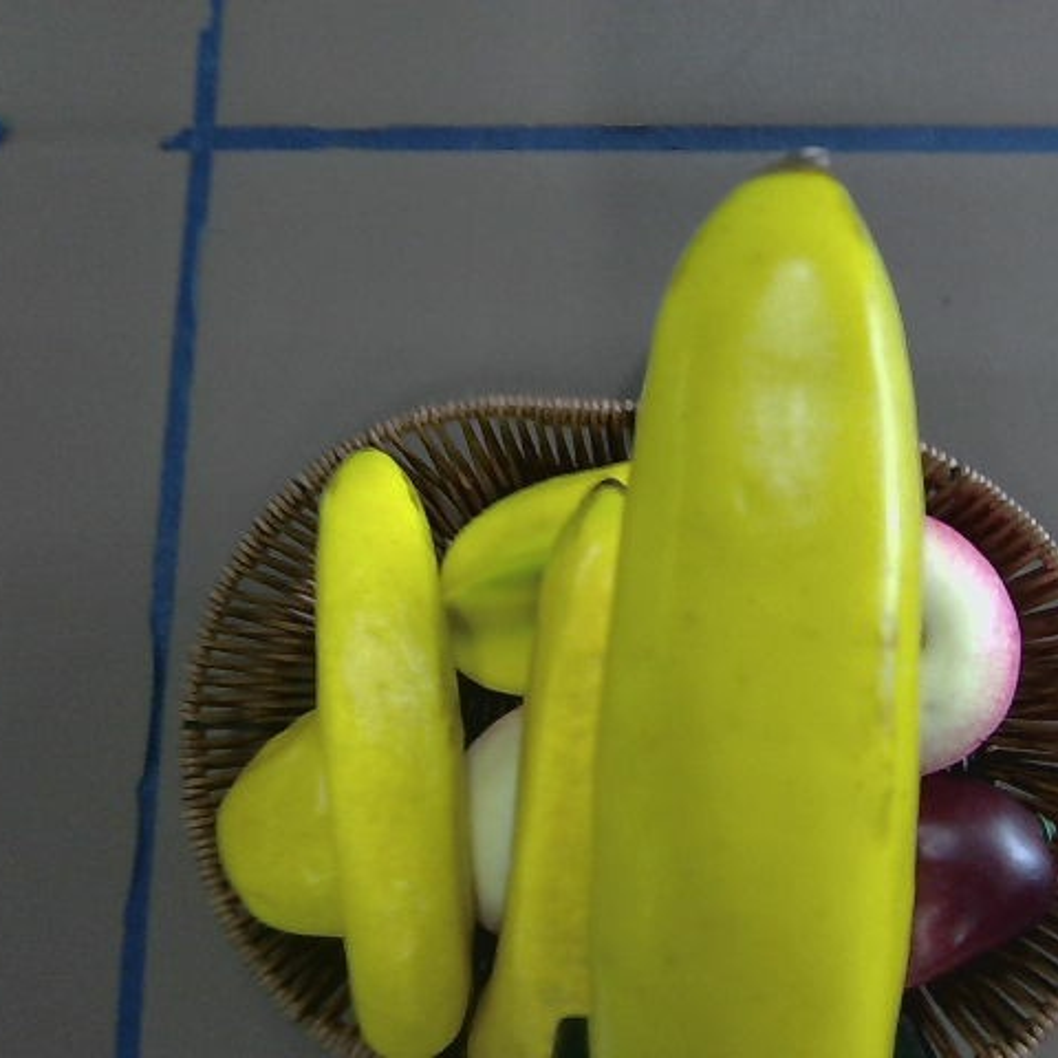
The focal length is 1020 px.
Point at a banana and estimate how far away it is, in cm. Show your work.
Position in the image: (757, 770)
Endpoints: (613, 604), (917, 613)
Span in pixels = √((917 - 613)² + (613 - 604)²) = 304 px
True span ≈ 4.1 cm
Distance from the camera = focal length · true span / span in pixels = 1020 · 4.1 / 304 = 13.8 cm
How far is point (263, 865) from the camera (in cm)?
29.9
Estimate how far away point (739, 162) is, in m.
0.38
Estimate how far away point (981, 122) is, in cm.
37.4
